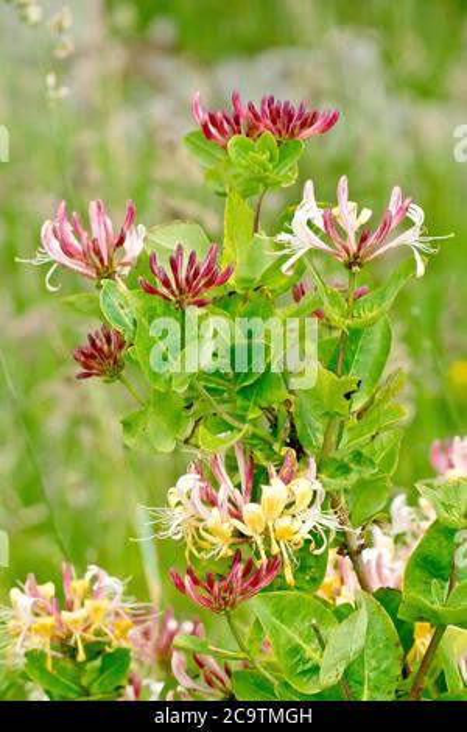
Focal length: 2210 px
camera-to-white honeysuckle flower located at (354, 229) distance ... 36 inches
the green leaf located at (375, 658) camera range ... 36 inches
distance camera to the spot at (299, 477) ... 36 inches
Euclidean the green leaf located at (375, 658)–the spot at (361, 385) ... 5 inches
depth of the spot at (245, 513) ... 35 inches
